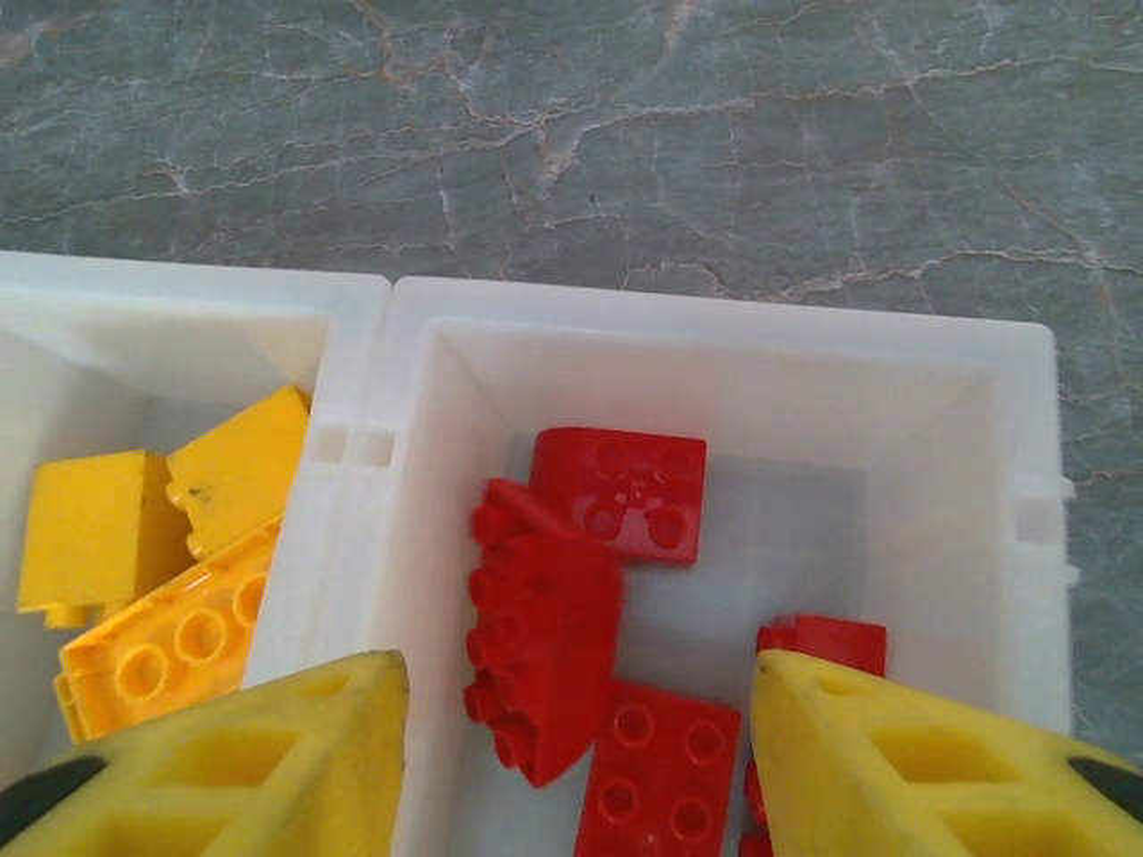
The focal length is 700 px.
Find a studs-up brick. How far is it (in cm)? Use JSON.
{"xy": [656, 798], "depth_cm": 15.6}
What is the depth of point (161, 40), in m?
0.273
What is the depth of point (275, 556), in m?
0.123
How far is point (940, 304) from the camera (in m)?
0.205
